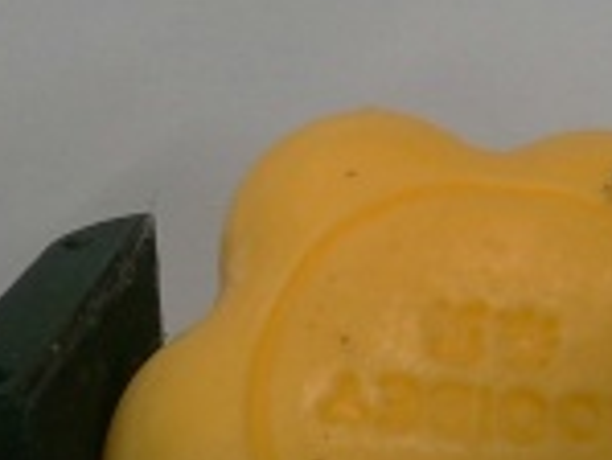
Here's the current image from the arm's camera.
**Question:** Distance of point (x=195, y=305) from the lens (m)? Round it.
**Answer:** 0.12

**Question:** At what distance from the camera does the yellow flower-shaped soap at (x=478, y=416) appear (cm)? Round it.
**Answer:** 7

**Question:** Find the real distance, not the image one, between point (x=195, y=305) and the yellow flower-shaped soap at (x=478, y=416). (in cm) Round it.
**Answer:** 6

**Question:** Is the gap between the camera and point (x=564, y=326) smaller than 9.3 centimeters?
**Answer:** Yep

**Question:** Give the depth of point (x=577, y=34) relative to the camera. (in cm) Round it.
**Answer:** 14

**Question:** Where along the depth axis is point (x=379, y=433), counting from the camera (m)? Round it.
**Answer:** 0.07

